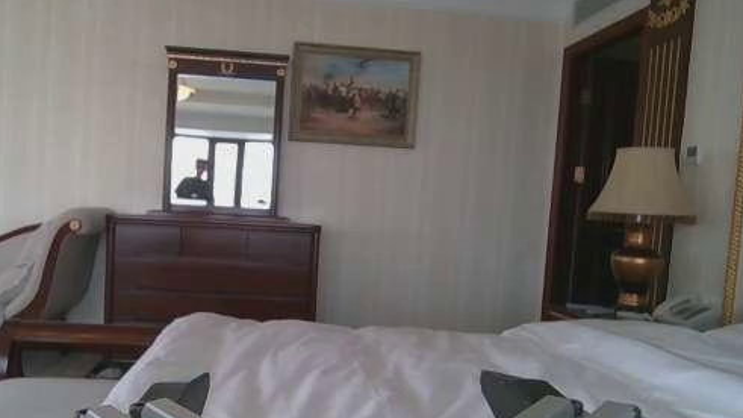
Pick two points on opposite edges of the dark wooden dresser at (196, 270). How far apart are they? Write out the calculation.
Real span ≈ 115.0 cm
Endpoints: (106, 267), (317, 276)
Apparent span = √((317 − 106)² + (276 − 267)²) = 211 px
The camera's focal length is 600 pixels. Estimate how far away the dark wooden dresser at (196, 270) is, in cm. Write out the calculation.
Depth = focal length × real span / apparent span = 600 × 115.0 / 211 = 327.0 cm
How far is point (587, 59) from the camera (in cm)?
373.6
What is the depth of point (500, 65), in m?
3.87
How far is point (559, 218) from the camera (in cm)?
383.3
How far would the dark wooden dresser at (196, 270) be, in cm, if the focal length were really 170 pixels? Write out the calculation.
Depth = focal length × real span / apparent span = 170 × 115.0 / 211 = 92.7 cm
